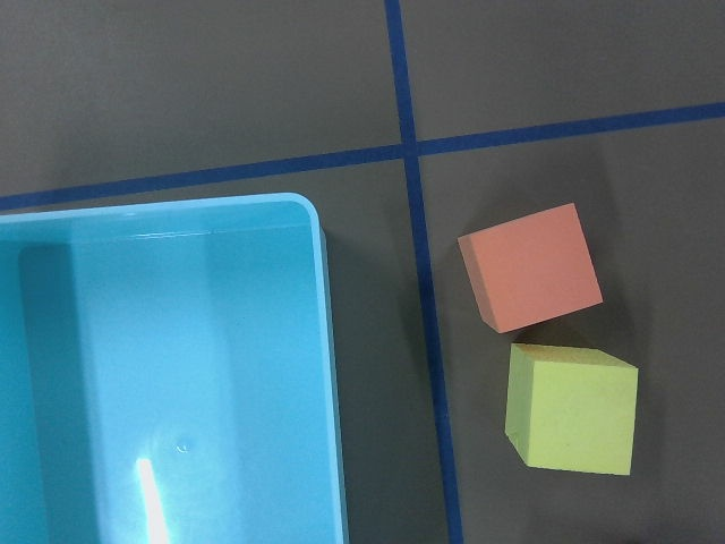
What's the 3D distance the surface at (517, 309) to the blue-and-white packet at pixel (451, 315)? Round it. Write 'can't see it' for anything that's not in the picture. can't see it
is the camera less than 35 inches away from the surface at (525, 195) Yes
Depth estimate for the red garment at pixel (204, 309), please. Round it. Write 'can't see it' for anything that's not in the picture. can't see it
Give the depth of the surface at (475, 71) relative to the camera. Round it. 14 inches
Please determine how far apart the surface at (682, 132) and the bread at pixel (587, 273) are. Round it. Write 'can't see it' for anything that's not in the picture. can't see it
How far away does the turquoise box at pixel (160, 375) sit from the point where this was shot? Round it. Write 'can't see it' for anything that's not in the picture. 15 inches
